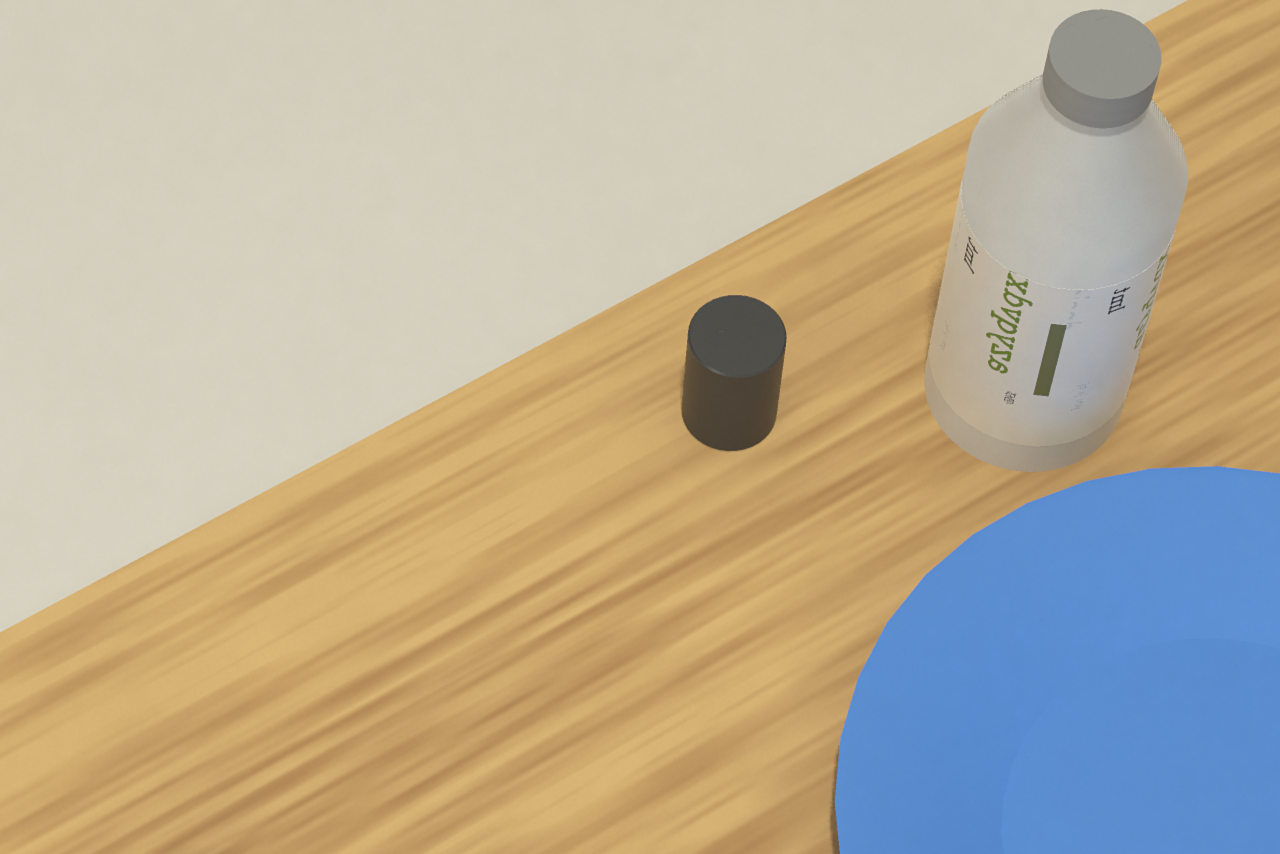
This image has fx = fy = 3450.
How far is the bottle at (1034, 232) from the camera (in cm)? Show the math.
Real span ≈ 6.0 cm
Edges: (956, 210), (1163, 269)
Span in pixels = √((1163 - 956)² + (269 - 210)²) = 215 px
Depth = focal length × real span / span in pixels = 3450 × 6.0 / 215 = 96.3 cm
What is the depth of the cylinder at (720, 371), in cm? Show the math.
Real span ≈ 2.8 cm
Edges: (685, 367), (780, 378)
Span in pixels = √((780 - 685)² + (378 - 367)²) = 96 px
Depth = focal length × real span / span in pixels = 3450 × 2.8 / 96 = 100.6 cm
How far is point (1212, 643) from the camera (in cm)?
100.9
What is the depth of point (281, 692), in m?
0.994
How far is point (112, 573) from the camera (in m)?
1.012
